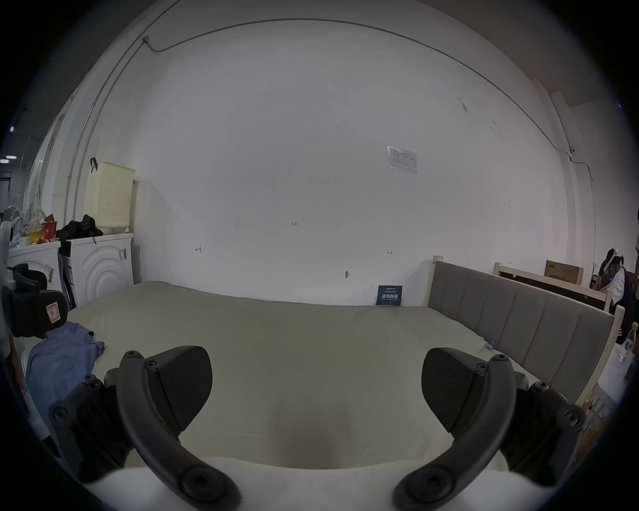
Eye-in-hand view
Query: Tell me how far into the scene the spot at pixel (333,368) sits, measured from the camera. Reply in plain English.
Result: That's 52.3 centimeters.
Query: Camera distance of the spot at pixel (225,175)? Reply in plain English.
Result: Looks like 103.8 centimeters.
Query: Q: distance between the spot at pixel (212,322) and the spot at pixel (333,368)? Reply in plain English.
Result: It comes to 54.5 centimeters.
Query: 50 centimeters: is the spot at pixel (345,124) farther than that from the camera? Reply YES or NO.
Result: YES
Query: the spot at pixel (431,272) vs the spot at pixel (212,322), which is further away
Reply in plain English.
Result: The spot at pixel (431,272) is further away.
